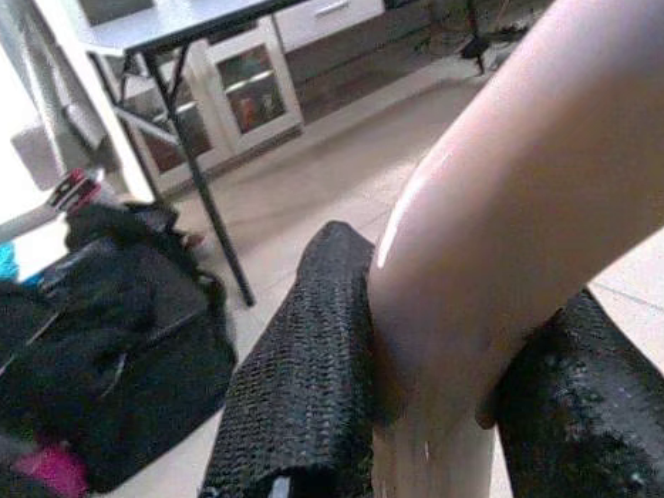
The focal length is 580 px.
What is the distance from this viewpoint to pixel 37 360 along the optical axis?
959mm

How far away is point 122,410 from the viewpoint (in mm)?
1025

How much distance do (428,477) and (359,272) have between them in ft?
0.11

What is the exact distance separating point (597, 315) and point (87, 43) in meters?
1.45

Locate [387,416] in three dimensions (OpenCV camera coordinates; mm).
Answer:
(7, 22, 78)

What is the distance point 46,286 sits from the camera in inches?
45.22

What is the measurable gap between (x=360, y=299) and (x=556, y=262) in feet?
0.08

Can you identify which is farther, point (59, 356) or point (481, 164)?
point (59, 356)

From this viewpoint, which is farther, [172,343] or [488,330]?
[172,343]

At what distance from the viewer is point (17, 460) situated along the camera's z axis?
96.7 centimetres

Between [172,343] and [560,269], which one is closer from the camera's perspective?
[560,269]

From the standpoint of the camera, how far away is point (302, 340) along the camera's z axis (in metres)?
0.06

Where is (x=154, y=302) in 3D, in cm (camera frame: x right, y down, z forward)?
(-32.6, 9.7, 111.0)

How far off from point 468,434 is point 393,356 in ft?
0.07

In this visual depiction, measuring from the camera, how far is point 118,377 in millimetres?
983

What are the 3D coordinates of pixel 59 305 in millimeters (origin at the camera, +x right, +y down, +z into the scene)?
(-467, 94, 1042)

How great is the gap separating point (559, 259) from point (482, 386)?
0.02 m

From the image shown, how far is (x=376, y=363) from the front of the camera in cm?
7.5

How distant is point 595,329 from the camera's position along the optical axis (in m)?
0.07

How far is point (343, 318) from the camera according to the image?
2.57 inches
